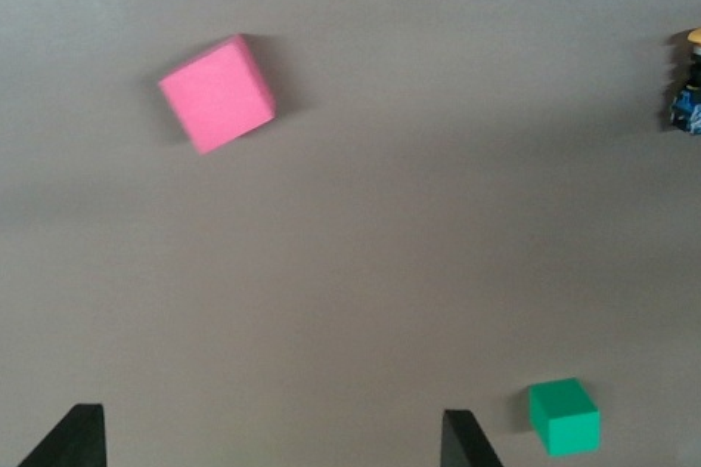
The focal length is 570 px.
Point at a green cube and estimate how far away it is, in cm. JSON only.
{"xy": [563, 413], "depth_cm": 55.0}
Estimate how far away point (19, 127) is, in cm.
46.2
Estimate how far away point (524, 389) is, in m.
0.59
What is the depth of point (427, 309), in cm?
54.6
